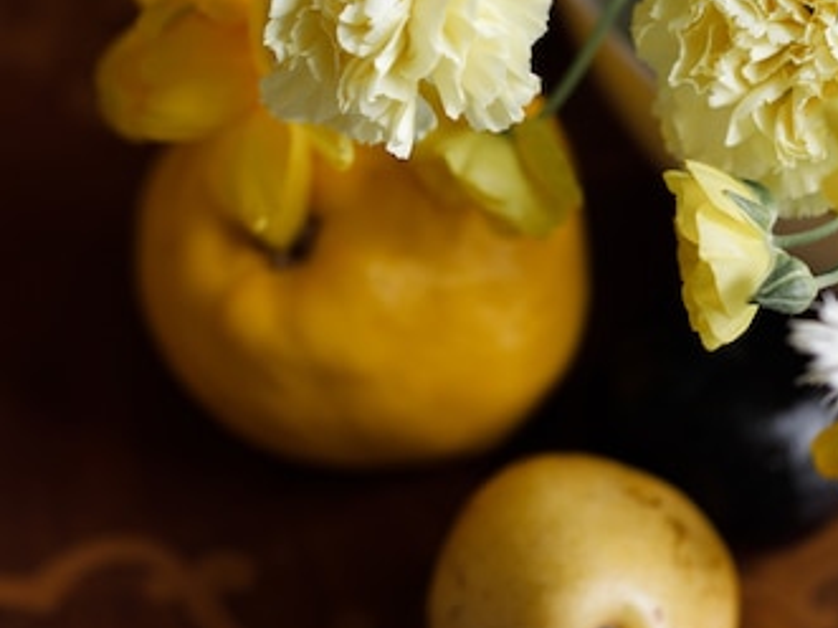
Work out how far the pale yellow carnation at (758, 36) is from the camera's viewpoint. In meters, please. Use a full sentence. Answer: The pale yellow carnation at (758, 36) is at a depth of 0.562 m.
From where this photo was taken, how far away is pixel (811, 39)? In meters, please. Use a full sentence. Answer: The camera's distance to pixel (811, 39) comes out to 0.561 m.
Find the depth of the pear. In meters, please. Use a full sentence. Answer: By my estimate, the pear is 0.652 m from the camera.
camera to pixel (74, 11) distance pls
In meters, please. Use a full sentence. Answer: In this image, the depth of pixel (74, 11) is roughly 0.848 m.
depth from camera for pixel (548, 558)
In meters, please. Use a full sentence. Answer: By my estimate, pixel (548, 558) is 0.657 m from the camera.
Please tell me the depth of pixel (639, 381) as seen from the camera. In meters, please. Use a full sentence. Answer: Pixel (639, 381) appears at a camera distance of 0.719 m.
